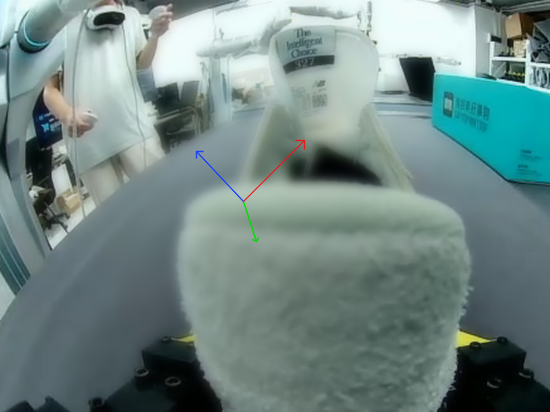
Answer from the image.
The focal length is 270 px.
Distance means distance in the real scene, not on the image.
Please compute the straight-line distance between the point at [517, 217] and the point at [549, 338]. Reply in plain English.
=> The distance from the point at [517, 217] to the point at [549, 338] is 16.0 cm.
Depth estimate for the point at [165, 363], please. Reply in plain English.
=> In this image, the depth of the point at [165, 363] is roughly 6.6 cm.
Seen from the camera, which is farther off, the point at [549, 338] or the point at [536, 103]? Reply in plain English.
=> Between the point at [549, 338] and the point at [536, 103], the greater distance from the camera belongs to the point at [536, 103].
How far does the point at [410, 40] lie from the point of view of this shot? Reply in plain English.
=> Measured from the camera, the point at [410, 40] is 303.1 cm away.
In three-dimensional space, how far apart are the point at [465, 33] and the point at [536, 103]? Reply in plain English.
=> The 3D distance between the point at [465, 33] and the point at [536, 103] comes to 464.7 cm.
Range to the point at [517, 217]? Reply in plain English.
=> From the viewpoint of this photo, the point at [517, 217] is 18.9 cm away.
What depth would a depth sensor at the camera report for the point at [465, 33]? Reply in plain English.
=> The range from the camera to the point at [465, 33] is 283.5 cm.
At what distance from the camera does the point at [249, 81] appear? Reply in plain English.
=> By my estimate, the point at [249, 81] is 391.2 cm from the camera.
